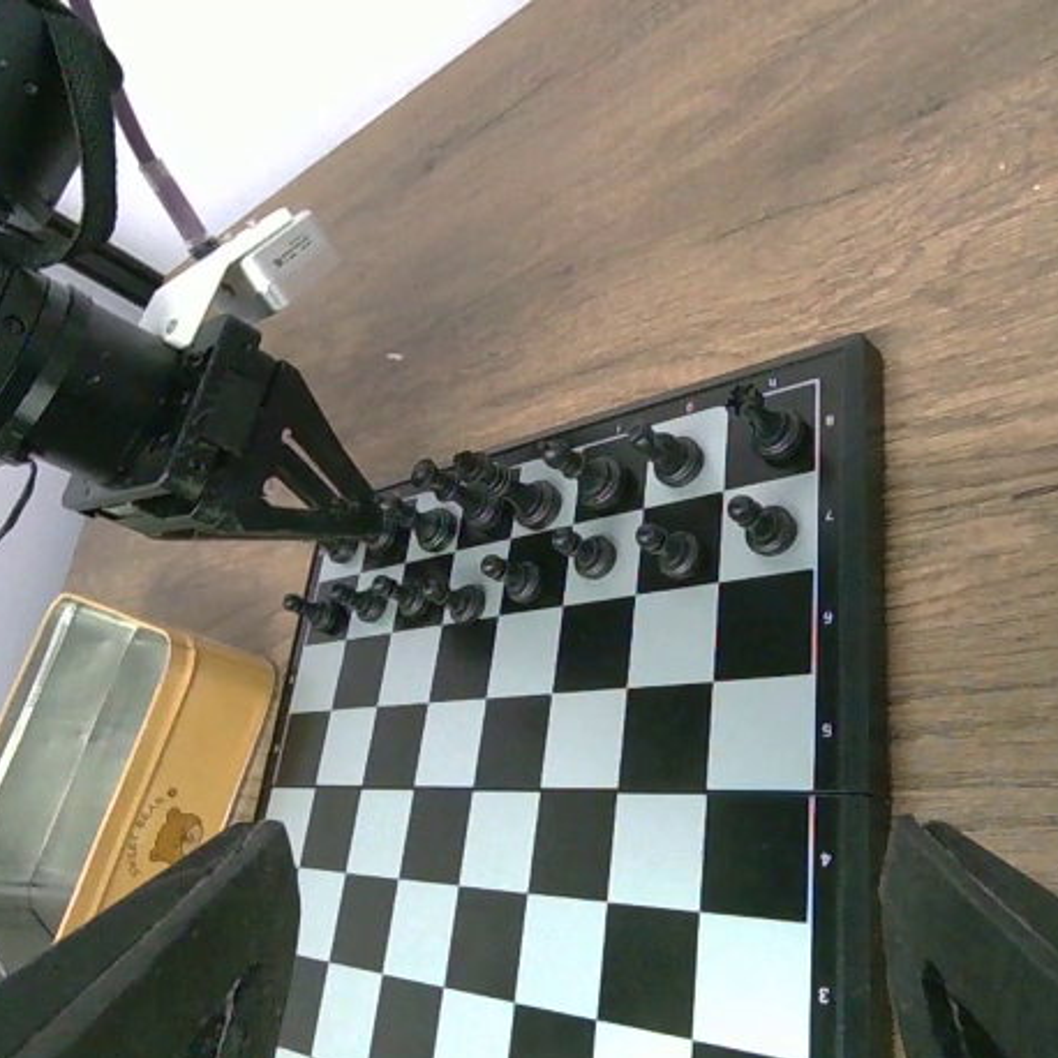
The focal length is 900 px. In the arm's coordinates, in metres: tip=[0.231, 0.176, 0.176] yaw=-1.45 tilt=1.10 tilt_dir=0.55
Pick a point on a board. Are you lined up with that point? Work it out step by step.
Board: at (585, 814)
Going straight down, the gripper lands at: (1041, 974)
Offset right in the picture ≈ -0.118 m
Offset up in the picture ≈ 0.050 m
Picture right, in the arm's axes = (cos(yaw), sin(yaw)) = (cos(-1.45), sin(-1.45)) = (0.121, -0.993)
Picture up, in the arm's axes = (-sin(yaw), cos(yaw)) = (0.993, 0.121)
Move = offset right · picture right + offset up · picture up = -0.118 · (0.121, -0.993) + 0.050 · (0.993, 0.121) = (0.035, 0.123) m
New position = tip + move = (0.231, 0.176) + (0.035, 0.123) = (0.266, 0.299) m
Distance to move = √(0.035² + 0.123²) = 0.128 m
Lined up (within 0.02 m)? 0.128 ≥ 0.02, so no
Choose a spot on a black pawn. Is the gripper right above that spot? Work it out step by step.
Black pawn: at (770, 525)
Going straight down, the gripper lands at: (1041, 974)
Offset right in the picture ≈ -0.040 m
Offset up in the picture ≈ 0.122 m
Picture right, in the arm's axes = (cos(yaw), sin(yaw)) = (cos(-1.45), sin(-1.45)) = (0.121, -0.993)
Picture up, in the arm's axes = (-sin(yaw), cos(yaw)) = (0.993, 0.121)
Move = offset right · picture right + offset up · picture up = -0.040 · (0.121, -0.993) + 0.122 · (0.993, 0.121) = (0.116, 0.054) m
New position = tip + move = (0.231, 0.176) + (0.116, 0.054) = (0.347, 0.230) m
Distance to move = √(0.116² + 0.054²) = 0.128 m
Lined up (within 0.02 m)? 0.128 ≥ 0.02, so no
